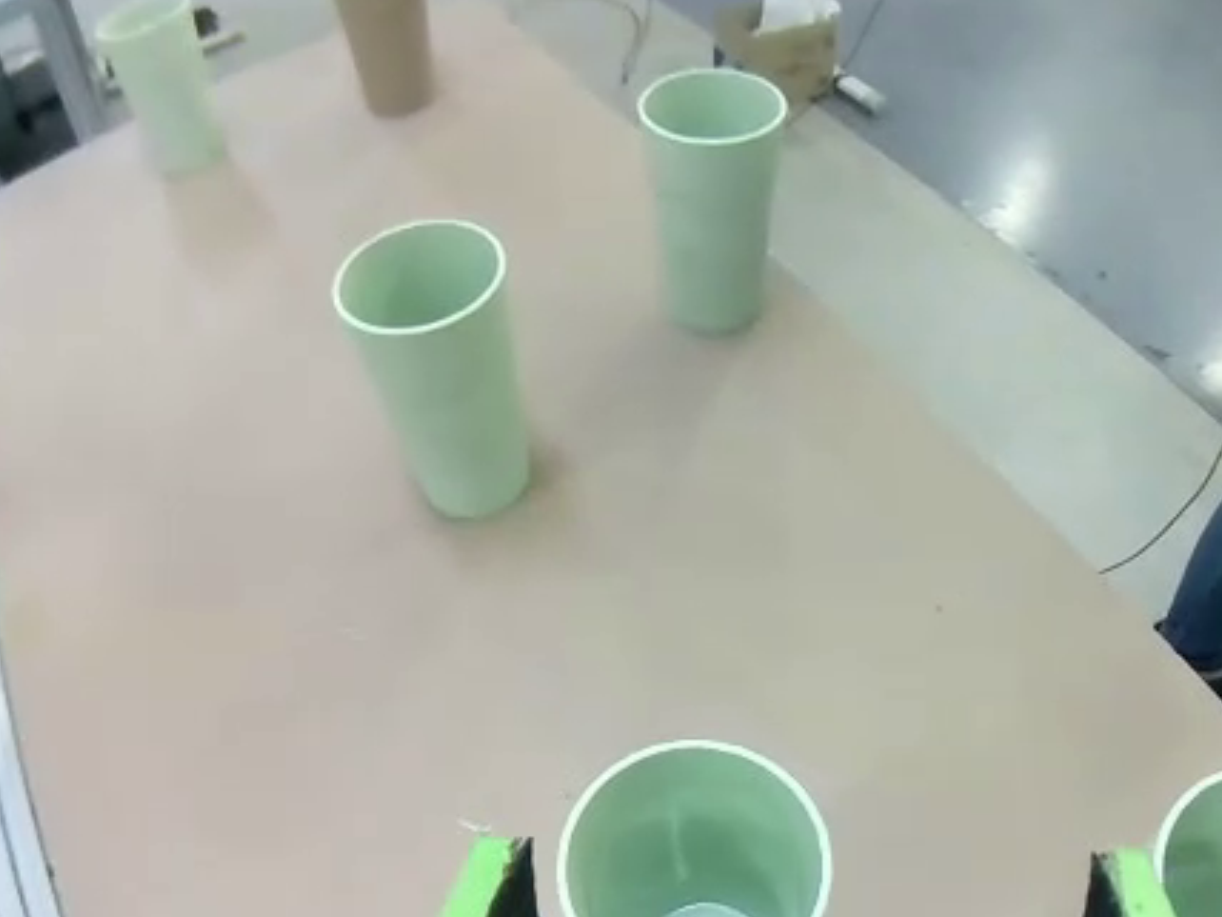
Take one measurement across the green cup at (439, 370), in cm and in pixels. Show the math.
Actual size ≈ 7.2 cm
Opposite edges: (373, 379), (512, 361)
Apparent size = √((512 − 373)² + (379 − 361)²) = 140 px
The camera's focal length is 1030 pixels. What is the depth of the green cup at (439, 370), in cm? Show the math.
Depth = focal length × actual size ÷ apparent size = 1030 × 7.2 ÷ 140 = 53.0 cm
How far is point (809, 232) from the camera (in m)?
2.164
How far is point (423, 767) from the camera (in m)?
0.508
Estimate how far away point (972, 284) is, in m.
2.084
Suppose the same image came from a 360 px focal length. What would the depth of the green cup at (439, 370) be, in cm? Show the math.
Depth = focal length × actual size ÷ apparent size = 360 × 7.2 ÷ 140 = 18.5 cm
